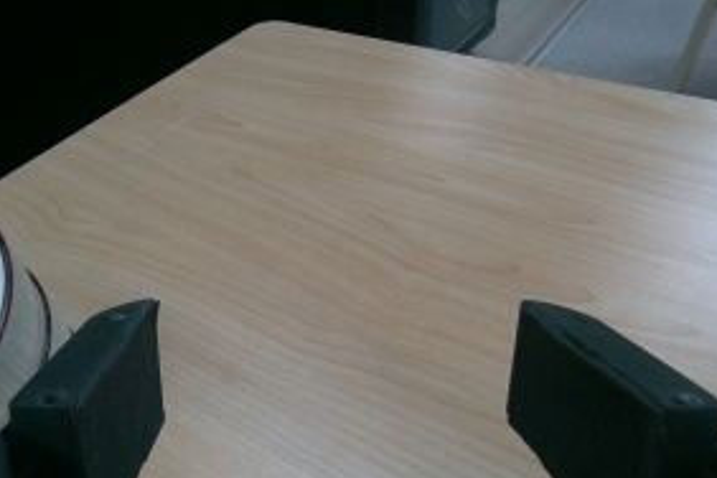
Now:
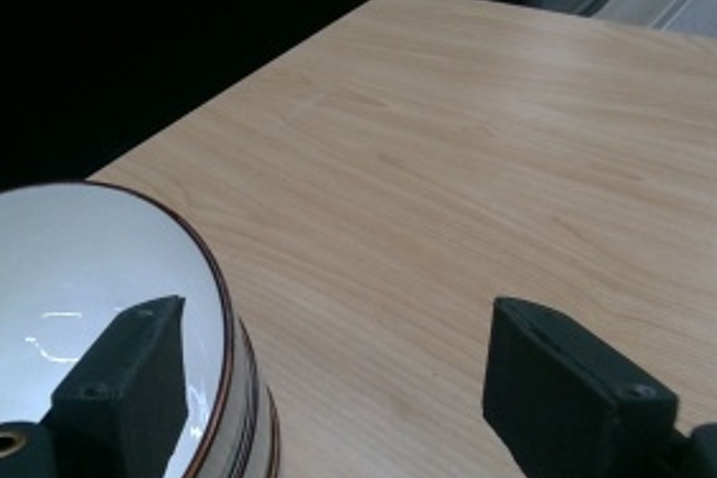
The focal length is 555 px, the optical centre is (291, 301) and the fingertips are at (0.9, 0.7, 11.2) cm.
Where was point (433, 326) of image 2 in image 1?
[261, 308]
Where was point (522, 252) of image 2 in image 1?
[340, 244]
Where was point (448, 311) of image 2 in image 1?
[274, 295]
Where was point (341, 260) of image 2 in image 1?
[190, 259]
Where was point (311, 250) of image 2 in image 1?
[165, 252]
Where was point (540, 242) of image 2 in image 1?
[356, 235]
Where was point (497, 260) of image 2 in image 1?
[319, 251]
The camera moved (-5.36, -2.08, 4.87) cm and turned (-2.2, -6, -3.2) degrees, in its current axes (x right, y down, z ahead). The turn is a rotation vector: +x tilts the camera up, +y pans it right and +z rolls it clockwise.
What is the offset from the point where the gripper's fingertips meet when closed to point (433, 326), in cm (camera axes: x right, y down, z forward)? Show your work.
In image 1: (261, 308)
Lens distortion: small
Without the rotation = (261, 308) rotated by (2.2, 6, 3.2) degrees = (319, 287)
Parallax in x = 319 − 433 = -114 px
Pixels from centre = 319 − 291 = 28 px
Depth = (focal length × move right − pixels from centre × move ahead) / parallax = (555 × (-5.36) − 28 × 4.87) / (-114) = (-2974.8 − 136.36) / (-114) = -3111.16 / (-114) = 27.3 cm
Right of the camera = (x − centre x) × depth / focal length = (433 − 291) × 27.3 / 555 = 7.0 cm
Down from the camera = (y − centre y) × depth / focal length = (326 − 301) × 27.3 / 555 = 1.2 cm
Offset = (right, down, depth) − fingertips = (7.0, 1.2, 27.3) − (0.9, 0.7, 11.2) = (6.1, 0.5, 16.1) cm
Between the fingers? no
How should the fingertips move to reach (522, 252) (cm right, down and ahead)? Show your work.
In image 1: (340, 244)
Lens distortion: small
Without the rotation = (340, 244) rotated by (2.2, 6, 3.2) degrees = (403, 226)
Parallax in x = 403 − 522 = -119 px
Pixels from centre = 403 − 291 = 112 px
Depth = (focal length × move right − pixels from centre × move ahead) / parallax = (555 × (-5.36) − 112 × 4.87) / (-119) = (-2974.8 − 545.44) / (-119) = -3520.24 / (-119) = 29.6 cm
Right of the camera = (x − centre x) × depth / focal length = (522 − 291) × 29.6 / 555 = 12.3 cm
Down from the camera = (y − centre y) × depth / focal length = (252 − 301) × 29.6 / 555 = -2.6 cm
Offset = (right, down, depth) − fingertips = (12.3, -2.6, 29.6) − (0.9, 0.7, 11.2) = (11.4, -3.3, 18.4) cm
Between the fingers? no
